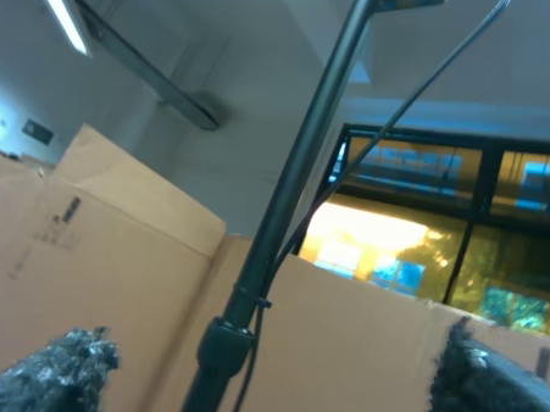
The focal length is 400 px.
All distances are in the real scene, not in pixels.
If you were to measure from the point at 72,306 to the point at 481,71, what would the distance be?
8.590 feet

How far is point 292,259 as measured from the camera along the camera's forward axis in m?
1.258

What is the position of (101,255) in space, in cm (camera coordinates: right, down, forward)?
(-47.9, 13.7, 109.2)

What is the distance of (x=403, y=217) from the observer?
3.287 m

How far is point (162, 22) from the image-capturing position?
3.864 metres

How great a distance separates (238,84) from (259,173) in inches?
35.32

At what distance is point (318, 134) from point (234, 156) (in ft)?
13.274

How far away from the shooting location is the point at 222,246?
4.845 ft

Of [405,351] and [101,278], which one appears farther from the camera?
[101,278]

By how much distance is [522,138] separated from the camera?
9.301ft

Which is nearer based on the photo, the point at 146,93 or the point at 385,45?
the point at 385,45

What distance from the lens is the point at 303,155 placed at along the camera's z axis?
0.276 m

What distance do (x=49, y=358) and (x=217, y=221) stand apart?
1.404 metres

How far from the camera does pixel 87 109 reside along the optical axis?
4.477 metres

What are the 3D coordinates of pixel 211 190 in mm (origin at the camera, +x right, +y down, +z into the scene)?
(-685, -165, 4295)

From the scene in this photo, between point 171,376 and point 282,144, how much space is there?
9.465ft

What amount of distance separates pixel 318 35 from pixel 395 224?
1.616 metres

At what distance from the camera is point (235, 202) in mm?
3994

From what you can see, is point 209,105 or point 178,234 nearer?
point 178,234

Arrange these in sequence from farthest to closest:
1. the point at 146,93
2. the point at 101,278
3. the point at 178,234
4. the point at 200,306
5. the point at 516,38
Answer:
the point at 146,93, the point at 516,38, the point at 200,306, the point at 178,234, the point at 101,278

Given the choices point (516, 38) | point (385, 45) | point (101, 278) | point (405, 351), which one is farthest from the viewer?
point (385, 45)

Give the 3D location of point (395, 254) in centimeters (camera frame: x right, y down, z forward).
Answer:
(97.7, 39.0, 320.0)

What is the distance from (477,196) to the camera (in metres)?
2.963
